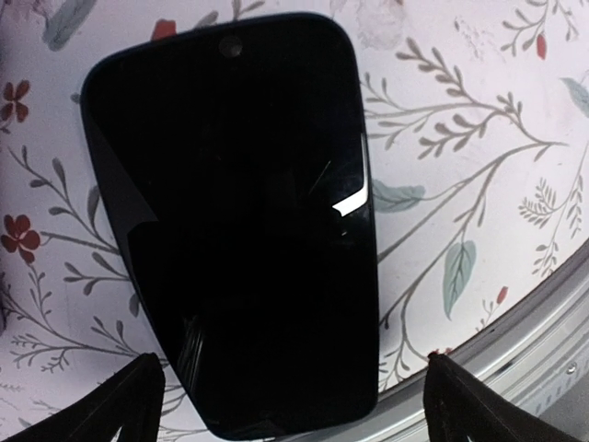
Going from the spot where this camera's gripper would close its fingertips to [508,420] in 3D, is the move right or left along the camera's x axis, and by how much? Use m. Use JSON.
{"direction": "right", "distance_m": 0.049}

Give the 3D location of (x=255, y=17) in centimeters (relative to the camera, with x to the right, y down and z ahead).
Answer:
(-1.0, -5.4, 7.2)

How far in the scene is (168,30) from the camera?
0.071 meters

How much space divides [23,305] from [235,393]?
0.297 ft

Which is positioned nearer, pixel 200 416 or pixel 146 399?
pixel 146 399

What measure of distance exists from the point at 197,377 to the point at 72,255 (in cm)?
6.0

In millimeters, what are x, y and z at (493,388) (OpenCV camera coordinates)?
(115, 98, 135)

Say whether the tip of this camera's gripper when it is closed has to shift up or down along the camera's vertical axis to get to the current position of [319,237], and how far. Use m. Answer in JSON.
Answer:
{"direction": "up", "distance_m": 0.046}

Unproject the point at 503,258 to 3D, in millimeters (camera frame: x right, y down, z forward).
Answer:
(86, 17, 107)

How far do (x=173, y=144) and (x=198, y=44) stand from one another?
2.6cm

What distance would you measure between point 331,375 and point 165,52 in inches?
4.55

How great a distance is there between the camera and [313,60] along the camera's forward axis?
0.071m

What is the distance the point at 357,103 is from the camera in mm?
75

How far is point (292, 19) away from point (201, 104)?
1.22 inches

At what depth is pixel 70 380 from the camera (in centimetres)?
10.0

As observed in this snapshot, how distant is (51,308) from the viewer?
0.294 feet

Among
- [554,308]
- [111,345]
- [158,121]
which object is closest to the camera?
[158,121]

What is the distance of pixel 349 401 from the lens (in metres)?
0.109

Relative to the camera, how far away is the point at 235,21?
7.2 centimetres

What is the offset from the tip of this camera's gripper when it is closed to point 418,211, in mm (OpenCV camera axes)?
(40, -54, 1)

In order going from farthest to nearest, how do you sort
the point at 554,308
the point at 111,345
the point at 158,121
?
the point at 554,308 > the point at 111,345 > the point at 158,121

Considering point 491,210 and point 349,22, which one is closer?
point 349,22

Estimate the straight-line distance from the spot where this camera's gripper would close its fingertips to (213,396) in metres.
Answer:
0.034

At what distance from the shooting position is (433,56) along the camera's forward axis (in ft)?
0.264

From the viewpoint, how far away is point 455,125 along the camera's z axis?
0.288ft
